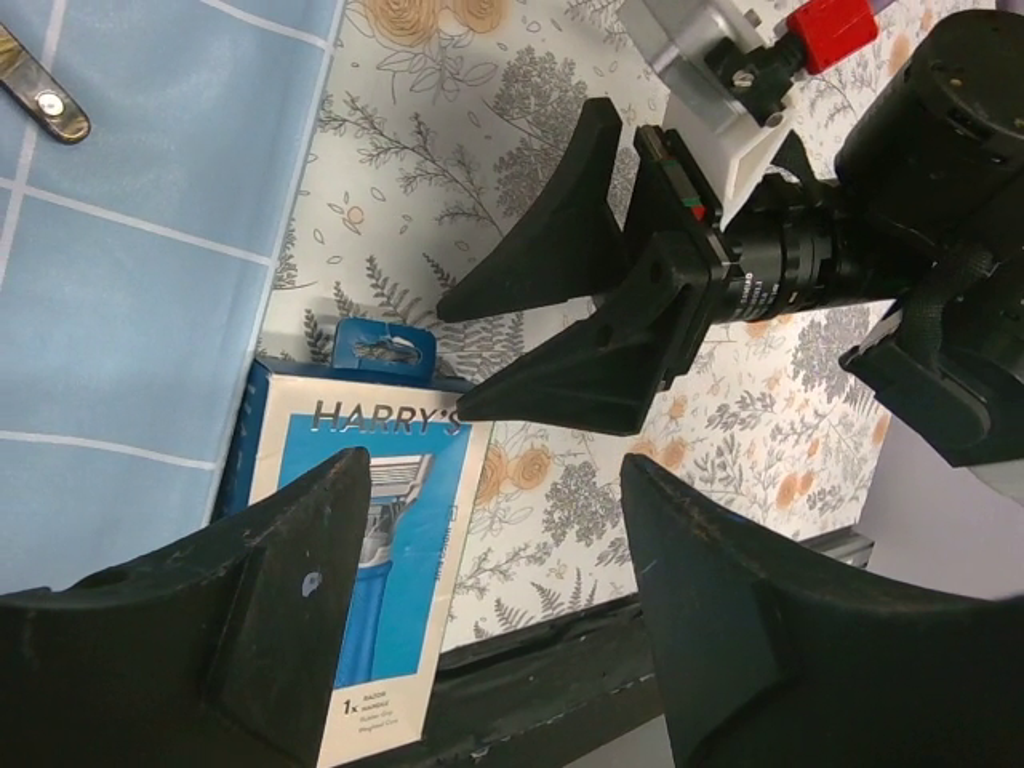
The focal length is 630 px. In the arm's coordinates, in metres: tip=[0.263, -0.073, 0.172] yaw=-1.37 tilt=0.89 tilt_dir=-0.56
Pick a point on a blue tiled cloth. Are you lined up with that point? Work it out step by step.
Blue tiled cloth: at (144, 231)
Going straight down, the gripper lands at: (288, 367)
Gap right in the picture ≈ -0.039 m
Gap up in the picture ≈ 0.051 m
Picture right, in the arm's axes = (cos(yaw), sin(yaw)) = (cos(-1.37), sin(-1.37)) = (0.199, -0.980)
Picture up, in the arm's axes = (-sin(yaw), cos(yaw)) = (0.980, 0.199)
Move = gap right × picture right + gap up × picture up = -0.039 × (0.199, -0.980) + 0.051 × (0.980, 0.199) = (0.042, 0.048) m
New position = tip + move = (0.263, -0.073) + (0.042, 0.048) = (0.305, -0.025) m
Length of the move = √(0.042² + 0.048²) = 0.064 m
Lined up (within 0.02 m)? 0.064 ≥ 0.02, so no
